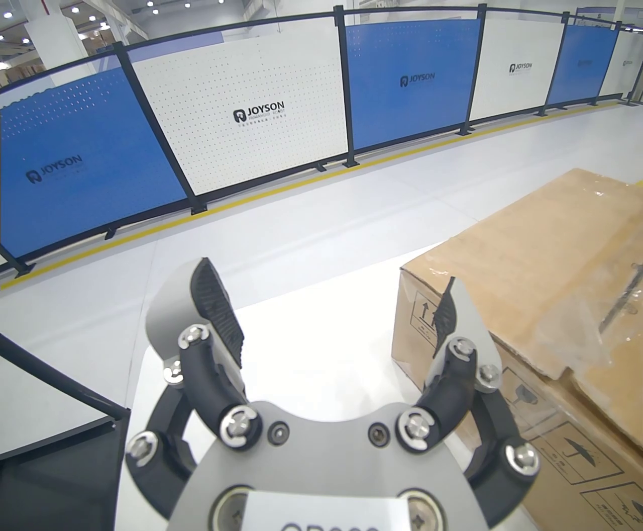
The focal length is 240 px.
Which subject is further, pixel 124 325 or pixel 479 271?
pixel 124 325

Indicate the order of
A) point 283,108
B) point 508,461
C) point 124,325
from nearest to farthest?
point 508,461
point 124,325
point 283,108

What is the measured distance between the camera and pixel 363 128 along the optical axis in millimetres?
2242

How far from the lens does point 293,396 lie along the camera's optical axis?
0.946 feet

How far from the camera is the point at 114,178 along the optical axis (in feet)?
5.436

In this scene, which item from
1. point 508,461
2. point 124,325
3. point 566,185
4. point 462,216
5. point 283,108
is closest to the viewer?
point 508,461

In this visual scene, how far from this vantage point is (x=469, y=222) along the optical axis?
145.7cm

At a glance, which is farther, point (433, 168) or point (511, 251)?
point (433, 168)

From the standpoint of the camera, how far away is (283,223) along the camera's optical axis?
68.02 inches

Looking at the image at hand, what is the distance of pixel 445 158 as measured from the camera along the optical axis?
222.8 centimetres

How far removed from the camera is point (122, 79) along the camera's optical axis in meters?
1.374

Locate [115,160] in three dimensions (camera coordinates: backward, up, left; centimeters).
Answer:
(-159.4, 73.5, 149.3)

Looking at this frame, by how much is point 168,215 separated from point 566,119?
480.9cm

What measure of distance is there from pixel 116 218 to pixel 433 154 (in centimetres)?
284.4

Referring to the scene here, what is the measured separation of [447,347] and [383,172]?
2290 mm

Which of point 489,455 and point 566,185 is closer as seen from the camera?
point 489,455

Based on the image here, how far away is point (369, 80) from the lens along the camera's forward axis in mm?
2008

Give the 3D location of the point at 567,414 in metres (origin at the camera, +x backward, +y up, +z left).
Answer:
(-0.113, -0.078, -0.125)

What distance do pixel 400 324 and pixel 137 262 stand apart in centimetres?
193.2

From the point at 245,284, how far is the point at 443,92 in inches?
104.22

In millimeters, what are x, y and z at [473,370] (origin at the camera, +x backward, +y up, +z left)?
(-78, -35, -49)

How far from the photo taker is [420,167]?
7.021ft

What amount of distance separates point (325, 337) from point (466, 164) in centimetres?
233.9
